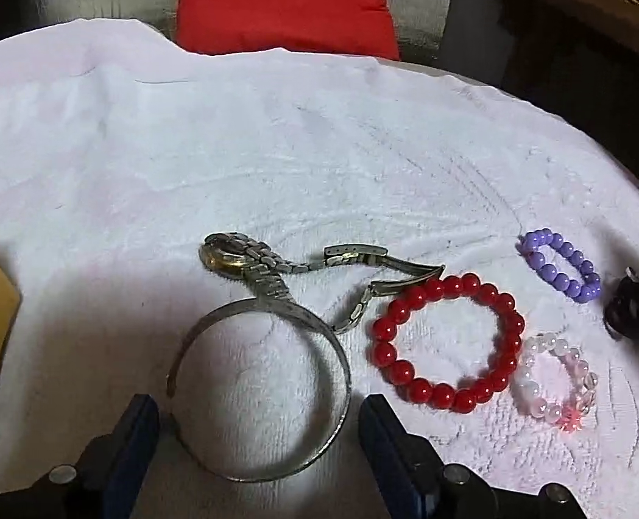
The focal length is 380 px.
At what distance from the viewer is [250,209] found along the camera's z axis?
18.4 cm

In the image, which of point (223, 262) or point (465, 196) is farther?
point (465, 196)

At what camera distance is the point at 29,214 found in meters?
0.17

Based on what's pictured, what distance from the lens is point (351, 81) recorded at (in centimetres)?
35.6

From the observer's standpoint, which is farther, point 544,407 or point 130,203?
point 130,203

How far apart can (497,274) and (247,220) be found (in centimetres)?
12.7

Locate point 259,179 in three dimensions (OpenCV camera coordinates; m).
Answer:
(-0.033, -0.045, 0.205)

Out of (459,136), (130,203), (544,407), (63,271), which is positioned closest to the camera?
(544,407)

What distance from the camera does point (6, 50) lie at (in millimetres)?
328

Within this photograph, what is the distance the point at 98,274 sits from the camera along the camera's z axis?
0.14m

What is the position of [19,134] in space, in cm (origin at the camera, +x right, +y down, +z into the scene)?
(-28.4, -13.7, 26.7)

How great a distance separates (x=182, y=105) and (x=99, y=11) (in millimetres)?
695

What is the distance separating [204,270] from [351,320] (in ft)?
0.21

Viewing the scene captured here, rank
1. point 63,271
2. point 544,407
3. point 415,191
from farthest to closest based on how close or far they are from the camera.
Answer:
point 415,191, point 63,271, point 544,407

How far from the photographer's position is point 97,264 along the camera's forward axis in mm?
149

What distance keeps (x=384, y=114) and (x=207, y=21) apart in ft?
1.41

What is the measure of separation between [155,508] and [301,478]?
47 mm

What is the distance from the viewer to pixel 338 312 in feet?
0.48

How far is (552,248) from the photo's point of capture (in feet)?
0.67

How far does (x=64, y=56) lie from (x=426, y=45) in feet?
2.65

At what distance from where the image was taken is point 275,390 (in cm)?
12.0

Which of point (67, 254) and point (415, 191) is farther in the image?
point (415, 191)

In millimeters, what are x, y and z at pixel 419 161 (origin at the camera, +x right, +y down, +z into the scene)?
(69, -68, 245)
